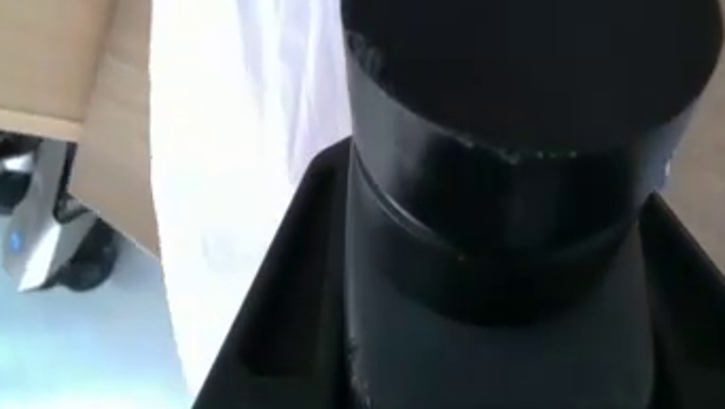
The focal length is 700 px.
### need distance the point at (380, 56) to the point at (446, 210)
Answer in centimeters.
1.6 cm

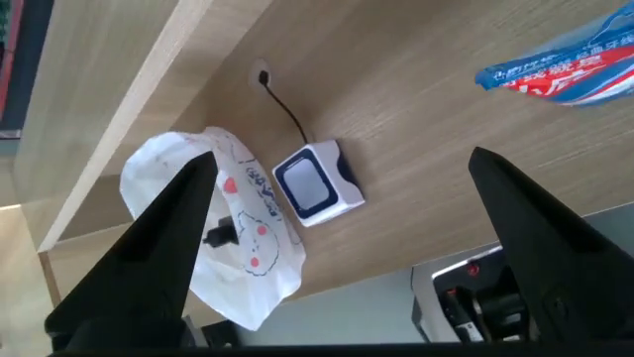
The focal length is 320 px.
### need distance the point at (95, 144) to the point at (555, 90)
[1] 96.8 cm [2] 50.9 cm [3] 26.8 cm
2

